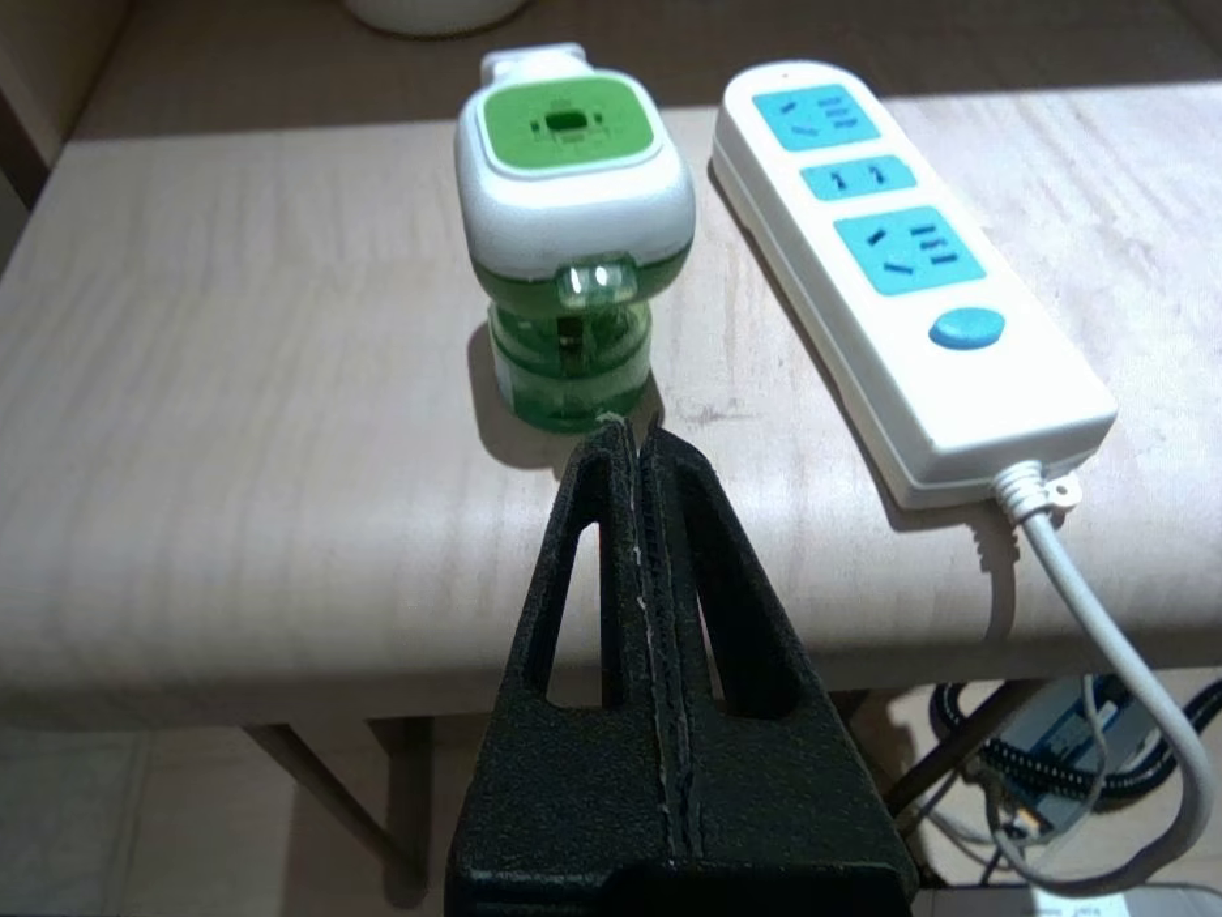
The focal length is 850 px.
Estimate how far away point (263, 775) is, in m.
0.96
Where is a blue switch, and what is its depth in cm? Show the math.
Pixel: (812, 115)
Opposite edges: (768, 124), (863, 111)
Span in pixels = √((863 - 768)² + (124 - 111)²) = 96 px
True span ≈ 3.1 cm
Depth = focal length × true span / span in pixels = 850 × 3.1 / 96 = 27.4 cm
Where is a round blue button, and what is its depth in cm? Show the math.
Pixel: (969, 328)
Opposite edges: (931, 328), (1003, 328)
Span in pixels = 1003 - 931 = 72 px
True span ≈ 1.9 cm
Depth = focal length × true span / span in pixels = 850 × 1.9 / 72 = 22.4 cm
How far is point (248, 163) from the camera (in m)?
0.31
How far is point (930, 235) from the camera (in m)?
0.24
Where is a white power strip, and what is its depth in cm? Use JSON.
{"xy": [974, 396], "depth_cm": 20.8}
